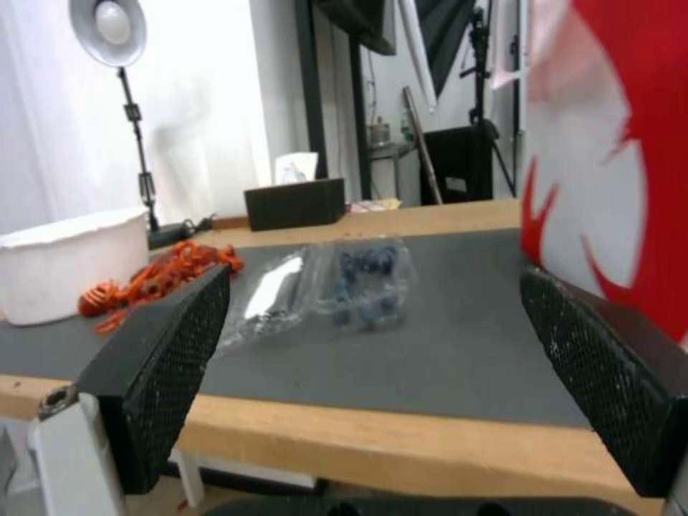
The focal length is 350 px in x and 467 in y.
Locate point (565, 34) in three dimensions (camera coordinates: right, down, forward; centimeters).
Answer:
(17.6, -13.7, 27.8)

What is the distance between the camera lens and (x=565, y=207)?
1.013 feet

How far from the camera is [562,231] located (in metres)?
0.320

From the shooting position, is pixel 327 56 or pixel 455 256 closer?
pixel 455 256

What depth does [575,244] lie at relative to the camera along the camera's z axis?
0.302m

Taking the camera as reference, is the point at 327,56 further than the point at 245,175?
Yes

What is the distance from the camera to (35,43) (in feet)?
3.508

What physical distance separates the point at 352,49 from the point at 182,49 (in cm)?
70.6

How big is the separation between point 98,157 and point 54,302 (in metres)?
0.791

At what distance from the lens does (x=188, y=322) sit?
3.55 inches

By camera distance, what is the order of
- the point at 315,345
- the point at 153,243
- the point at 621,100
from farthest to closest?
1. the point at 153,243
2. the point at 315,345
3. the point at 621,100

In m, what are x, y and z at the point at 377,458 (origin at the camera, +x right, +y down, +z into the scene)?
(0.019, 0.089, 0.208)

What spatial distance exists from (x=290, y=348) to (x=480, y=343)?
0.169m

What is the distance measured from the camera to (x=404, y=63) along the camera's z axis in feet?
8.434

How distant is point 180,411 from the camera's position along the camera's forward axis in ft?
0.284

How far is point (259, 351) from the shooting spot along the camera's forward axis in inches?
12.98

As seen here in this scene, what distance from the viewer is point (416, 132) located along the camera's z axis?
2.570 metres

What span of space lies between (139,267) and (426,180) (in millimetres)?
2417

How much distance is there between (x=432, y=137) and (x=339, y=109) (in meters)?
1.532

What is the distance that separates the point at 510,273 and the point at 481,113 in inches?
65.76

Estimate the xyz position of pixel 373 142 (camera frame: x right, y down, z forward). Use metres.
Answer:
(0.154, -0.495, 1.950)

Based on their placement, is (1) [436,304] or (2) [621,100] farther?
(1) [436,304]

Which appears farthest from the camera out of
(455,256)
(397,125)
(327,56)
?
(397,125)
